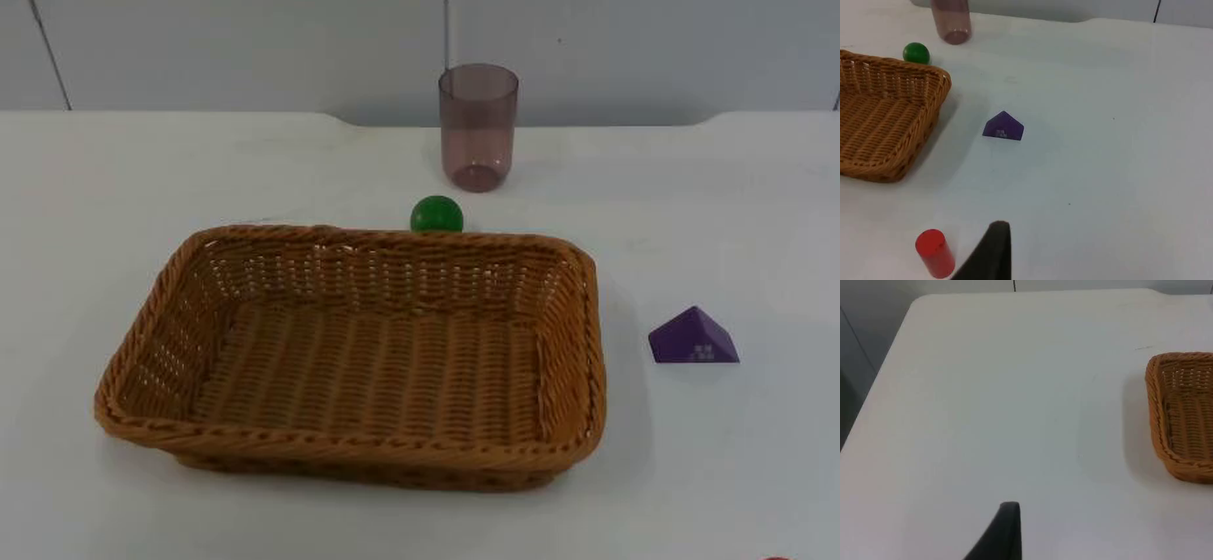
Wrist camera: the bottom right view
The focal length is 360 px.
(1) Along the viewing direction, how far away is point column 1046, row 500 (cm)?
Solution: 44.6 centimetres
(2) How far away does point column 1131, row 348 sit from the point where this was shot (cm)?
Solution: 62.7 centimetres
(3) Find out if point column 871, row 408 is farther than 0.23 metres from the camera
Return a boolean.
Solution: true
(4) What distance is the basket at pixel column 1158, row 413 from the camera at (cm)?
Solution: 45.5 centimetres
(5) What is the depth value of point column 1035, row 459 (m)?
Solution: 0.487 metres
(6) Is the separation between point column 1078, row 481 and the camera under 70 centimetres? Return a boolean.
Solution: true
